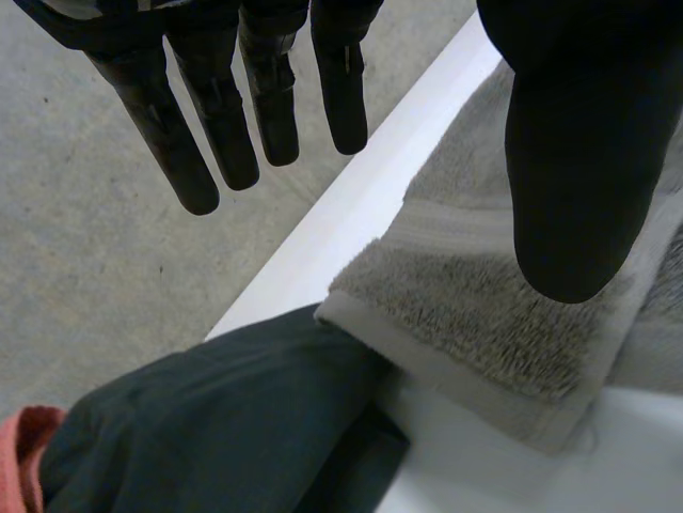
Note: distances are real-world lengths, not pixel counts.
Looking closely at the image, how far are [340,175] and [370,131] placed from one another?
0.308 feet

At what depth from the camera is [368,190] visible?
0.445m

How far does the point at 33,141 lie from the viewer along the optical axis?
469 millimetres

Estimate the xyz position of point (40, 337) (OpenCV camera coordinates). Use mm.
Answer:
(-352, 90, 483)

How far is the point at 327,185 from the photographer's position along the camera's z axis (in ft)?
2.036

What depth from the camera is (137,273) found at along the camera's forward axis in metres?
0.521

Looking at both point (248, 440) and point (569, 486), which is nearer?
point (569, 486)

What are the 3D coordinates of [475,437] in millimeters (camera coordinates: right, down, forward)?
(48, 64, 151)

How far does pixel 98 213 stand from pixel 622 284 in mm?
532

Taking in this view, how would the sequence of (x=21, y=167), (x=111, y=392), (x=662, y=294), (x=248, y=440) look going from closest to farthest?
(x=662, y=294)
(x=248, y=440)
(x=111, y=392)
(x=21, y=167)

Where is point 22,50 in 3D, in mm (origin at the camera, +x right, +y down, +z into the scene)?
(-354, -232, 461)

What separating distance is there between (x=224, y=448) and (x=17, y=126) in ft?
1.613

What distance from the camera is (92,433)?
21.6cm

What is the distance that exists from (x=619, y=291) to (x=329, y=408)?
0.115m

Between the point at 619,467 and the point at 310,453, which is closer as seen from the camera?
the point at 619,467

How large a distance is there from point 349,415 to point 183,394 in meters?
0.074

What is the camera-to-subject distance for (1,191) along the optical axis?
0.460m

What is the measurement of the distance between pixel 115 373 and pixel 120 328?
0.185ft

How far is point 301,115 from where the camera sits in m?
0.599

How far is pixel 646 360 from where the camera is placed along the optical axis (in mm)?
127

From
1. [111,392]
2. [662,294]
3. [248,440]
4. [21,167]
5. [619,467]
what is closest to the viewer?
[619,467]

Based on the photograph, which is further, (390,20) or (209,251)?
(390,20)

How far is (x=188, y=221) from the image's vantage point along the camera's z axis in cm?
54.3
